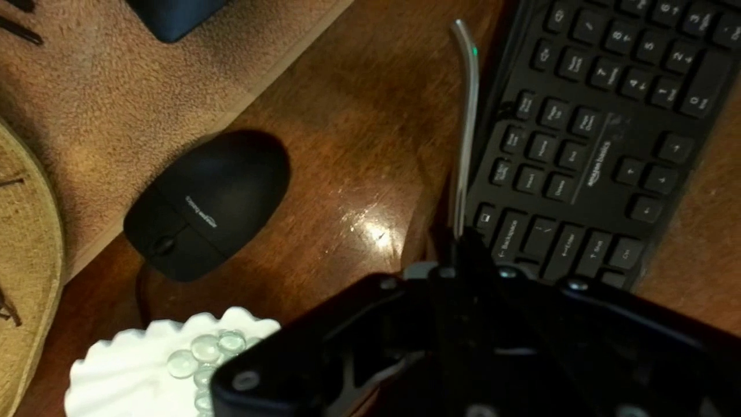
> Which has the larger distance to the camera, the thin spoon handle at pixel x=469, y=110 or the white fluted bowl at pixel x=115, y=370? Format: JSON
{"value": "white fluted bowl"}
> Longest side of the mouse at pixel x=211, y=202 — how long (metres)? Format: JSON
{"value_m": 0.105}
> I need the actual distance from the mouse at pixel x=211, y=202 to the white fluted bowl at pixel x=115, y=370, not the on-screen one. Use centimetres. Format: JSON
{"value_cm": 12.6}
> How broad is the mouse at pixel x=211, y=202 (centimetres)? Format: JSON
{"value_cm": 6.1}
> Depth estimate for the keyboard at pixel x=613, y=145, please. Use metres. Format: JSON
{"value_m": 0.243}
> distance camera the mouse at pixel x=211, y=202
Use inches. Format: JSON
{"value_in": 9.4}
